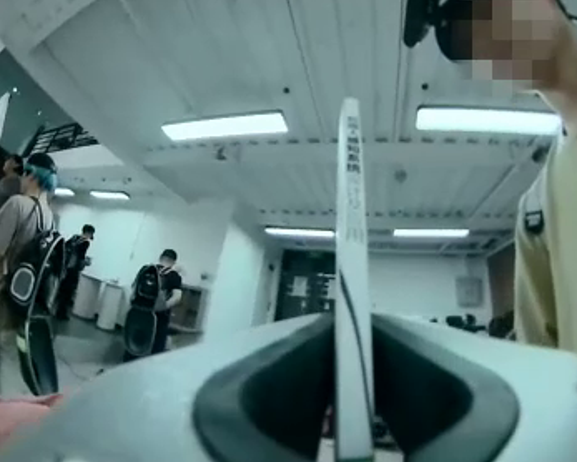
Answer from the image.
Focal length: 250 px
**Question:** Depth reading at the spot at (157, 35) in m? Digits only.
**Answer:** 1.62

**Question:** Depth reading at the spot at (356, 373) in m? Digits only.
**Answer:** 0.09

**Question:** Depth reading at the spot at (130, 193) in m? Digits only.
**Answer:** 4.49

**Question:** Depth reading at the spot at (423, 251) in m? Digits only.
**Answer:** 4.56

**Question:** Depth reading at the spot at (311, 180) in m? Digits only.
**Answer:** 3.34

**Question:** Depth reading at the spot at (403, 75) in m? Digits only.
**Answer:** 1.54

